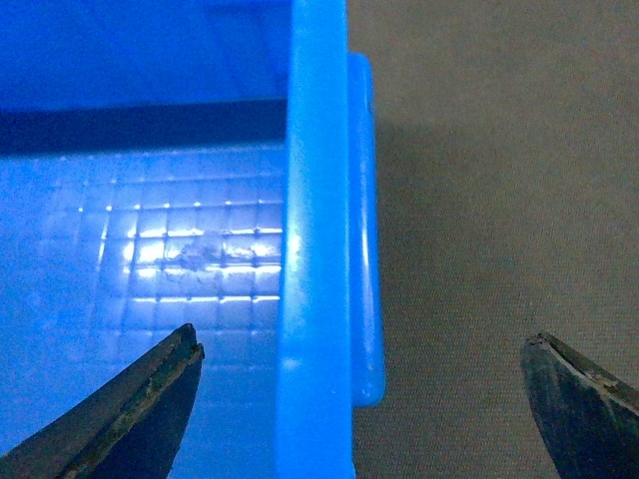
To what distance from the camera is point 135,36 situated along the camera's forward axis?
0.781 feet

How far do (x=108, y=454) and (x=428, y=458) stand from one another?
0.664ft

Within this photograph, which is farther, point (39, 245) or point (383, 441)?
point (39, 245)

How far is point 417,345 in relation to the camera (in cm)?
24.6

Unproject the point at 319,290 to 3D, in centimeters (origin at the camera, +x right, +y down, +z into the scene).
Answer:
(-0.1, 0.9, 8.6)

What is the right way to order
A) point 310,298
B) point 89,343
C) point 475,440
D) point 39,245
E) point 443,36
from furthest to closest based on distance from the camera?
point 443,36 → point 39,245 → point 89,343 → point 475,440 → point 310,298

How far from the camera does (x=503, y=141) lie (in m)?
0.29

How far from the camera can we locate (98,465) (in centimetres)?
6.4

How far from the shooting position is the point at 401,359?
0.24m

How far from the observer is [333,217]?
0.09 meters

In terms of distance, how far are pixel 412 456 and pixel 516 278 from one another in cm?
12.6

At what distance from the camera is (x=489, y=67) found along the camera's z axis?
319mm

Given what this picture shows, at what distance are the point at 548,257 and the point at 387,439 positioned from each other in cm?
15.4

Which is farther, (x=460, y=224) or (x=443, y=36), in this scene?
(x=443, y=36)

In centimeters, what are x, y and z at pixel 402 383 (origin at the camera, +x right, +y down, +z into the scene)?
(4.6, 8.2, 23.9)

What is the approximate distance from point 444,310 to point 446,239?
0.161ft

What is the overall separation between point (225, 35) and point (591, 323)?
0.922 ft

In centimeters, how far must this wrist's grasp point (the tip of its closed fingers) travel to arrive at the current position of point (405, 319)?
15.8

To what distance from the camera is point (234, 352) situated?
9.49 inches

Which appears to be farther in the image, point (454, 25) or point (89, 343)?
point (454, 25)

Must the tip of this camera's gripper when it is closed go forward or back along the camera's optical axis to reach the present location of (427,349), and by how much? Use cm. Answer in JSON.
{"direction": "forward", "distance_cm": 14.3}

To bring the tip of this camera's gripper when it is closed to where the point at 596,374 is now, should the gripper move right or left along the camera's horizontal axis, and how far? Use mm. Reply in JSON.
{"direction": "right", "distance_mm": 46}

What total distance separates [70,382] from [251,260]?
5.27 inches

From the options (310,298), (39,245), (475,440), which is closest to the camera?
(310,298)

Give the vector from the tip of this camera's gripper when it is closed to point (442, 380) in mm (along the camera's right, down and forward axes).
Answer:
(60, 57, 136)

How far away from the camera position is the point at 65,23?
23.1 centimetres

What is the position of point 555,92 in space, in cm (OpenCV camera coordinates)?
(17.6, -11.9, 30.5)
